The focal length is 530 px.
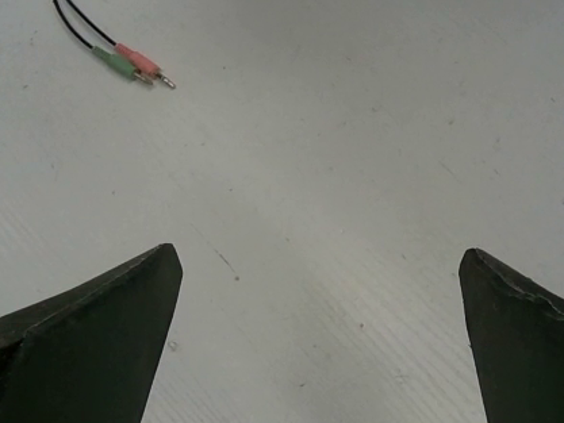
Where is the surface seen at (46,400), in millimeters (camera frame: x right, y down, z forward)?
(-37, 30, 88)

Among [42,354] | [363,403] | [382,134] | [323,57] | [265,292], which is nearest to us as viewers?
[42,354]

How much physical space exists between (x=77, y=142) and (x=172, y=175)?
2.47 inches

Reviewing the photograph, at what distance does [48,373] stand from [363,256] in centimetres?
22.2

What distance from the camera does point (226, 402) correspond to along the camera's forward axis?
27.6cm

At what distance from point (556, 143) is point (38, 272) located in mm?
309

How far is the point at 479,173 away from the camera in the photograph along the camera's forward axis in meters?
0.303

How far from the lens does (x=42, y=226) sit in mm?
316

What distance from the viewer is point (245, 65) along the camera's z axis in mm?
340

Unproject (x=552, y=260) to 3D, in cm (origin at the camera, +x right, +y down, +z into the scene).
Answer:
(15.2, 2.8, 28.3)

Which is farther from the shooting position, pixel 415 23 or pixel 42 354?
pixel 415 23

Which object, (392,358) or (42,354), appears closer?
(42,354)

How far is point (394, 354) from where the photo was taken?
275 millimetres

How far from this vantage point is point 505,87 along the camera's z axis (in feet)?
1.051

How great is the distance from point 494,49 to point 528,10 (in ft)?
0.136

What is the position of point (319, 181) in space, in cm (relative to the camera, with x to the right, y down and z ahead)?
(2.3, -1.7, 31.0)

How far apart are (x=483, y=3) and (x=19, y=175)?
313mm

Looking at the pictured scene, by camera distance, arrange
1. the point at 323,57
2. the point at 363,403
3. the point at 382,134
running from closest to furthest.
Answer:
the point at 363,403, the point at 382,134, the point at 323,57

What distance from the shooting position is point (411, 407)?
266 mm

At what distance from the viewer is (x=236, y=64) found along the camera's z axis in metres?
0.341

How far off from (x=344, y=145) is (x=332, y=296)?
9.1 cm

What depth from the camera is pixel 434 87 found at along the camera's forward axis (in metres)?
0.324
